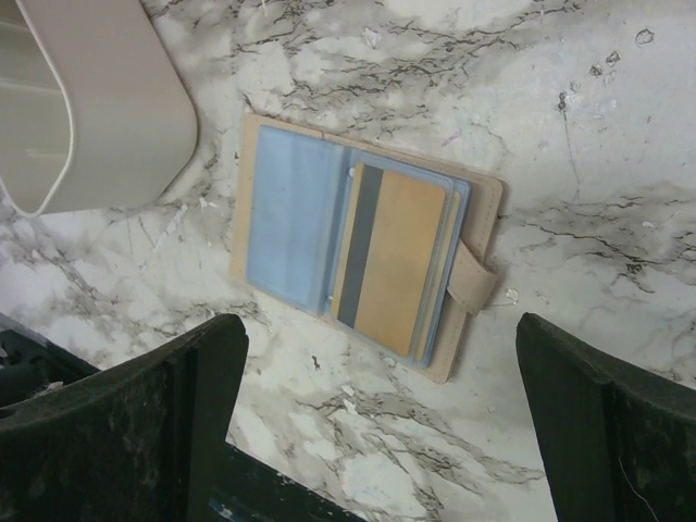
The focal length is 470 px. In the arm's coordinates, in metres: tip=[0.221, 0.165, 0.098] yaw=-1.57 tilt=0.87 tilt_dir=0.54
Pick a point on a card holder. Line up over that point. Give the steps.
Card holder: pixel (364, 218)
Where the gripper would land: (471, 282)
Error right in the image ≈ -0.056 m
Error up in the image ≈ 0.028 m
Image right, in the arm's axes = (cos(yaw), sin(yaw)) = (cos(-1.57), sin(-1.57)) = (0.001, -1.000)
Image up, in the arm's axes = (-sin(yaw), cos(yaw)) = (1.000, 0.001)
Move = error right * image right + error up * image up = -0.056 * (0.001, -1.000) + 0.028 * (1.000, 0.001) = (0.028, 0.056) m
New position = tip + move = (0.221, 0.165) + (0.028, 0.056) = (0.249, 0.221) m
Distance to move = sqrt(0.028^2 + 0.056^2) = 0.063 m
Lined up before moving (within 0.02 m)? 0.063 >= 0.02, so no
